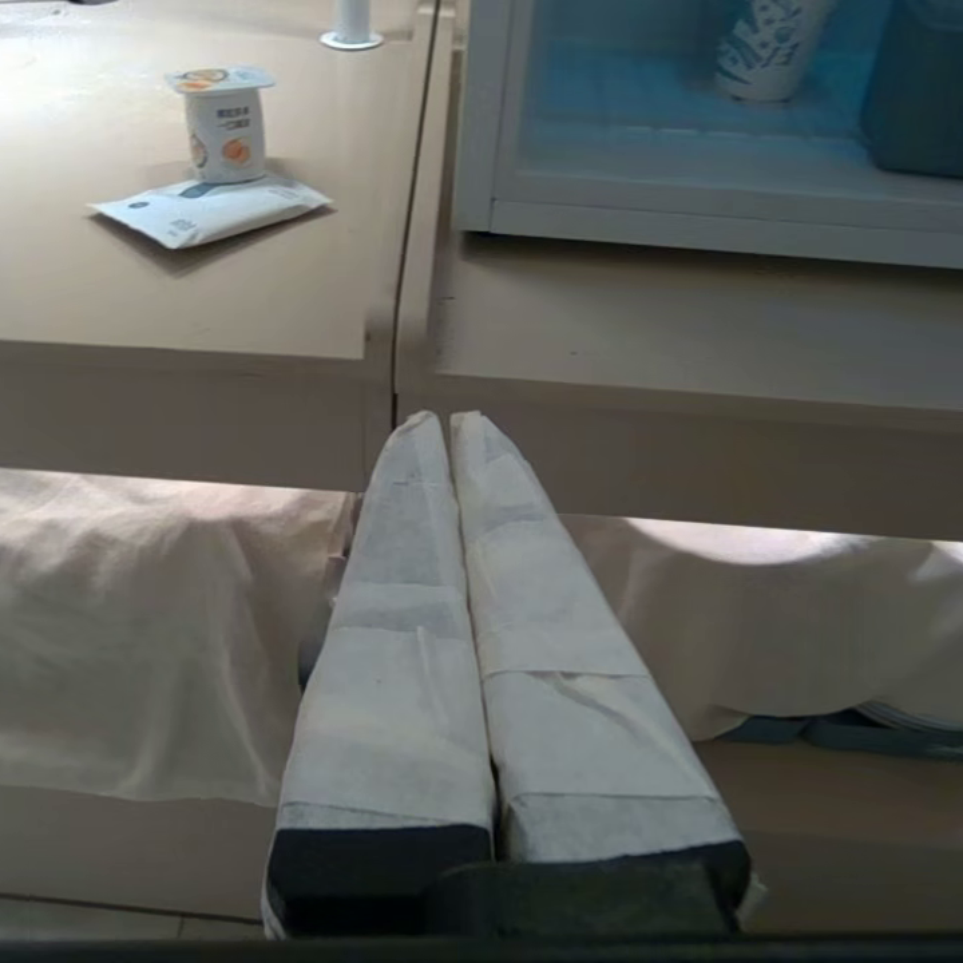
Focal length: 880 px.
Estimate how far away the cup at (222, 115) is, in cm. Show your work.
Physical size ≈ 6.7 cm
Opposite edges: (219, 69), (228, 182)
Size in the image = √((228 - 219)² + (182 - 69)²) = 113 px
Distance = focal length × physical size / size in the image = 880 × 6.7 / 113 = 52.2 cm
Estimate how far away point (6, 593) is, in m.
0.779
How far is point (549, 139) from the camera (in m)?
0.509
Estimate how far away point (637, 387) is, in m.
0.433
